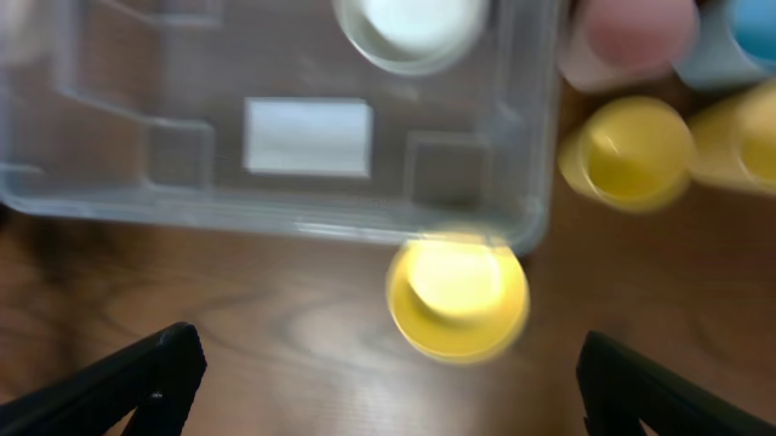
From where the picture was taken, the yellow cup at x=626, y=156 is about thirty-three centimetres away.
The distance separating the yellow bowl at x=456, y=337 from the fingertips is thirty centimetres.
The left/right displacement of the yellow cup at x=626, y=156 relative to the tool tip is twenty centimetres to the right.
